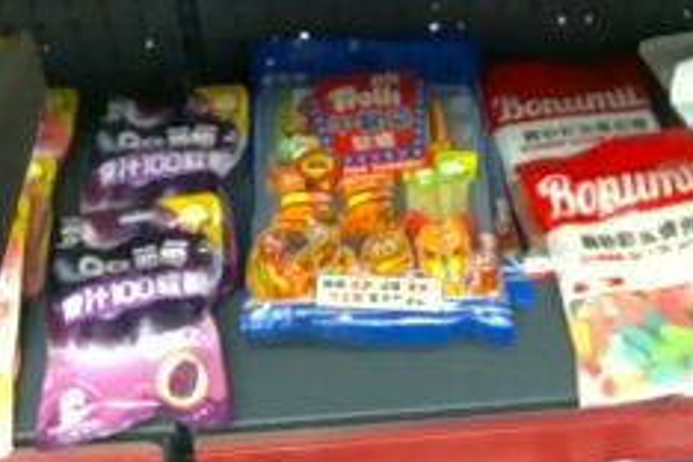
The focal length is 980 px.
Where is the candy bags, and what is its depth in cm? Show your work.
Pixel: (359, 188)
Edge pixels: (256, 189), (493, 189)
Size in pixels = 493 - 256 = 237 px
Real size ≈ 15.1 cm
Depth = focal length * real size / size in pixels = 980 * 15.1 / 237 = 62.4 cm
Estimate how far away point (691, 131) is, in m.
0.640
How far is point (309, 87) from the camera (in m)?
0.669
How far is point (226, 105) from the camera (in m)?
0.684
